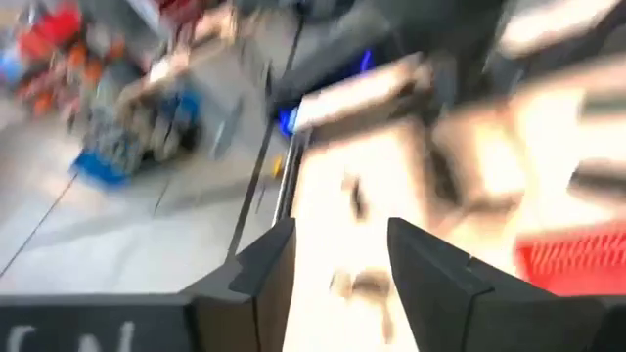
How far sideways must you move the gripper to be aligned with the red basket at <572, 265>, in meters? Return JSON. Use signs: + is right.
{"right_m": 0.256}

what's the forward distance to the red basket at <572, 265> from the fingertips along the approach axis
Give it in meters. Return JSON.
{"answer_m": 0.179}

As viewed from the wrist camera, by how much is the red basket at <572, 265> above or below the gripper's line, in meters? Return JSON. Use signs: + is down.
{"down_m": 0.140}

